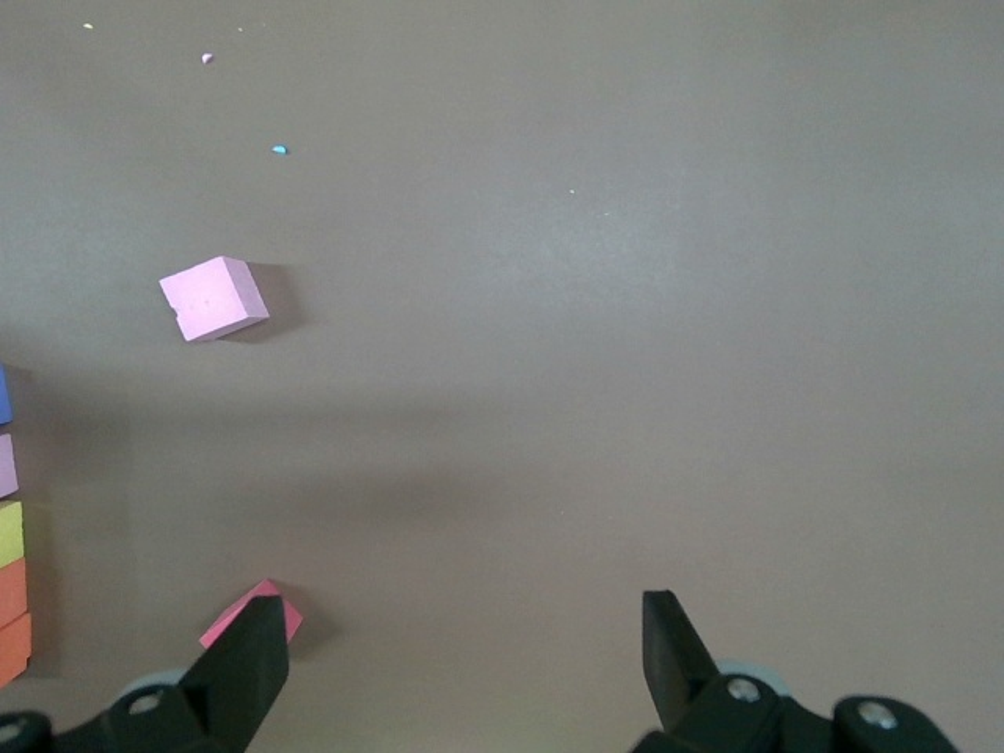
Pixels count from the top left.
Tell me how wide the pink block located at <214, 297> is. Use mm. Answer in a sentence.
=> A grasp on the pink block located at <214, 297> requires a jaw opening of about 75 millimetres.
